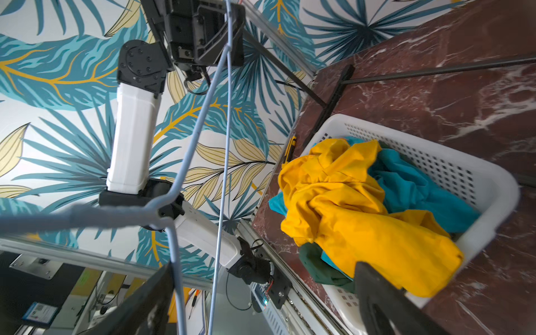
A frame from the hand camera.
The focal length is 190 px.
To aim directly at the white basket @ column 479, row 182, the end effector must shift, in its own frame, down.
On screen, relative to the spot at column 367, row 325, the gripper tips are higher.
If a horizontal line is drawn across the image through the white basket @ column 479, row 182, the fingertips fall below it.
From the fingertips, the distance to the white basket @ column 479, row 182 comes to 308 mm.
